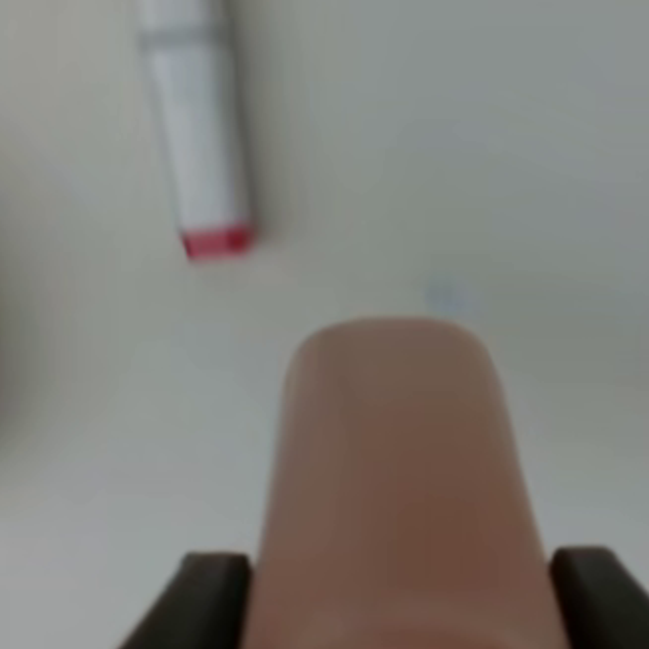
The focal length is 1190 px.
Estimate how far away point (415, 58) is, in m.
0.22
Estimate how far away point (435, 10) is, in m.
0.22
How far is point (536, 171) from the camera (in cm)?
22.4
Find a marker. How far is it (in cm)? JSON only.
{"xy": [187, 46], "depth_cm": 20.5}
